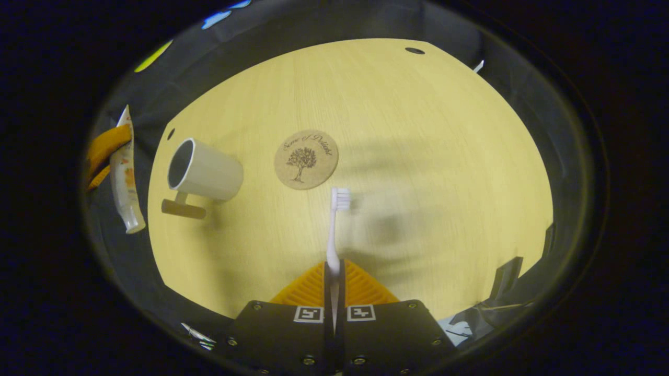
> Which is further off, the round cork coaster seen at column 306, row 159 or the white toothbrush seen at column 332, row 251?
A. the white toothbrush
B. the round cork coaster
B
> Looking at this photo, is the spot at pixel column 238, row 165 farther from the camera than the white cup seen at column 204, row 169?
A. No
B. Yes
B
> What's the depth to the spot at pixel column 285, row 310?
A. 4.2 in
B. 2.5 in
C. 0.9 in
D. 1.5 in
B
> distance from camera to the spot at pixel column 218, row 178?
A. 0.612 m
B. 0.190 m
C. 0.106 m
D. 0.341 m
B
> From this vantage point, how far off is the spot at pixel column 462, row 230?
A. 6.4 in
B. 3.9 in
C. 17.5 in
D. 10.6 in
A
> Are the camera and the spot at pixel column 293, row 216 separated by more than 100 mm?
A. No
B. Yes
B
